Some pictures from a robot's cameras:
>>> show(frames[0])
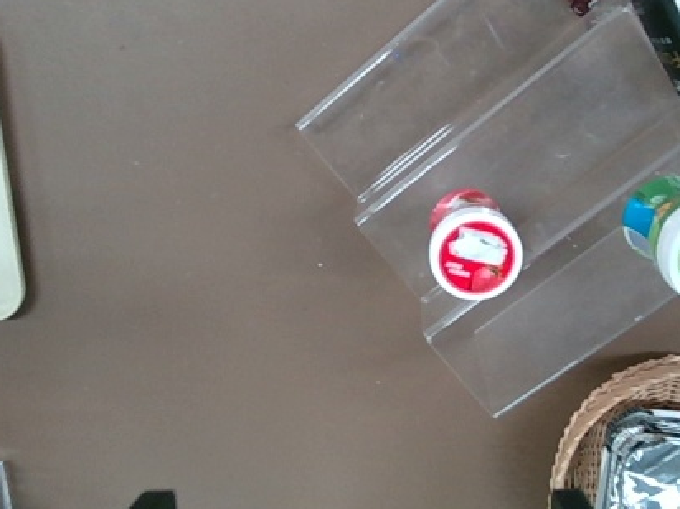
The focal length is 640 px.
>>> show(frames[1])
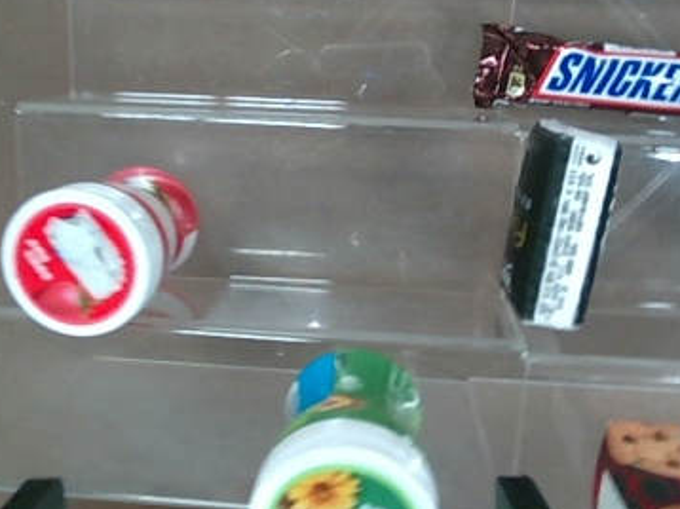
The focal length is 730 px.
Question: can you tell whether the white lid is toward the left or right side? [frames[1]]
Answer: left

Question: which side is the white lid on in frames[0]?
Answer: right

